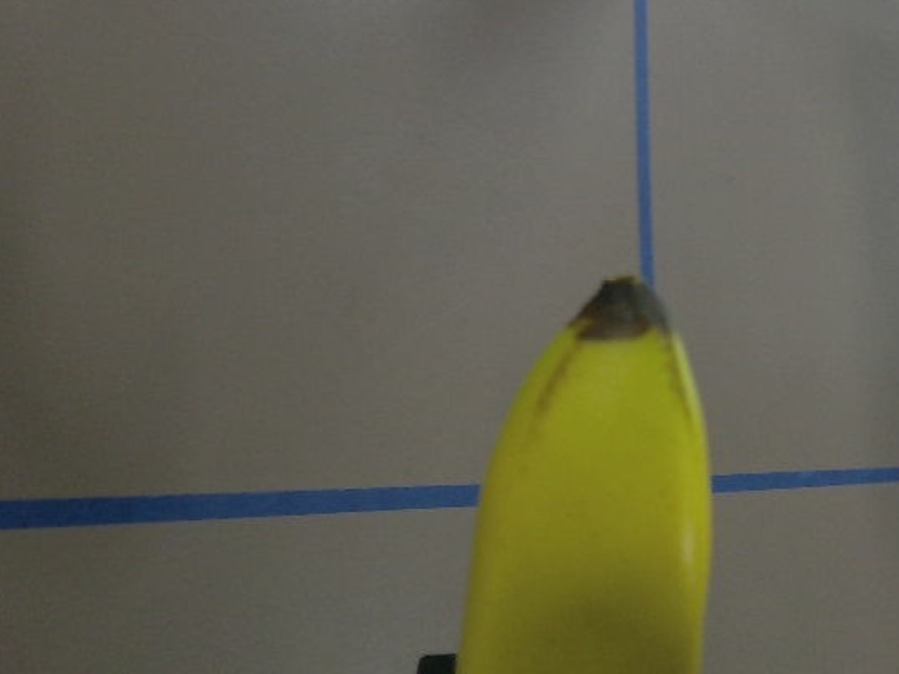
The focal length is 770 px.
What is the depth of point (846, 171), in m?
0.502
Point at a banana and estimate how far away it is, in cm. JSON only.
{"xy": [589, 573], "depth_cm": 11.6}
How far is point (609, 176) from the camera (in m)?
0.408
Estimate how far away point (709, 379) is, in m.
0.426
